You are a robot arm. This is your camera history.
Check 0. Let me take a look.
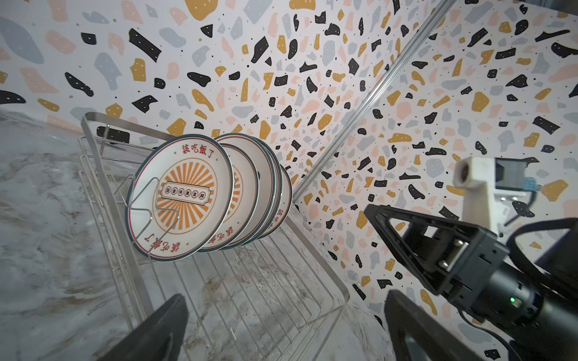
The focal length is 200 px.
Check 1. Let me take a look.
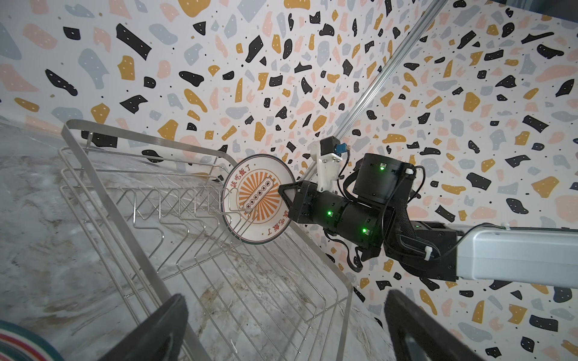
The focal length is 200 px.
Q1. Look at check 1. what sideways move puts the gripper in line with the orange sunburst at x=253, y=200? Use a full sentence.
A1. The lateral move that lines the hand up with the orange sunburst at x=253, y=200 is 0.065 meters left.

